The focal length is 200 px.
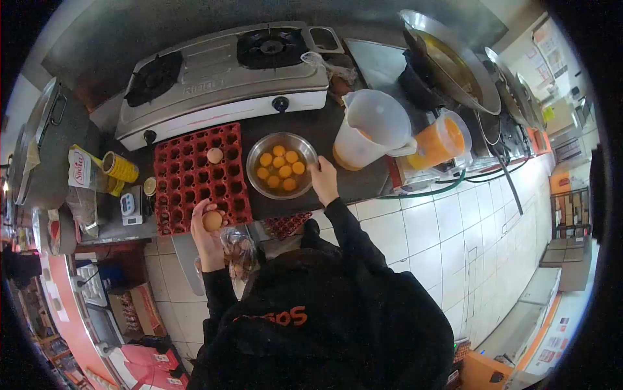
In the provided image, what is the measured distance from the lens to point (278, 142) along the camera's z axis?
20.63 inches

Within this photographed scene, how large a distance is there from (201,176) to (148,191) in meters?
0.213

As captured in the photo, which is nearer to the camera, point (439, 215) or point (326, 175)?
point (326, 175)

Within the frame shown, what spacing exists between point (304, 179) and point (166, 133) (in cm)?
42.9

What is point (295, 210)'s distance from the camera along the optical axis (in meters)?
1.363

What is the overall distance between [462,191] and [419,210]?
27.74 inches

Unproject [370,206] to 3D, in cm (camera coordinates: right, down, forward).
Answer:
(53.0, 9.2, 144.0)

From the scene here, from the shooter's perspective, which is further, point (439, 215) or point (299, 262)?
point (439, 215)

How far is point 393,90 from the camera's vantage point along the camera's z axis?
675 mm

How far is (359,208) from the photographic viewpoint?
1.445 meters

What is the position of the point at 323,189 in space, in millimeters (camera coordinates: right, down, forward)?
(54, -10, 456)

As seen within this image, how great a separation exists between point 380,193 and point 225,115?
1.655ft

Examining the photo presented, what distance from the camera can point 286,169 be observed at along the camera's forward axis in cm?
52.1

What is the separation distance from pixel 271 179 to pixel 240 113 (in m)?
0.203

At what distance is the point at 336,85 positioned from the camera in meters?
0.594

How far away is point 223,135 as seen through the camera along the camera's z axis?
0.507 meters

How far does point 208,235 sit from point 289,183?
0.810 feet

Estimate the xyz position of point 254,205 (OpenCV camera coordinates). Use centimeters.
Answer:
(-30.8, 7.5, 133.0)

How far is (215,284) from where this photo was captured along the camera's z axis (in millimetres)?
386

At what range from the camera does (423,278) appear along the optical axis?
1.369 m
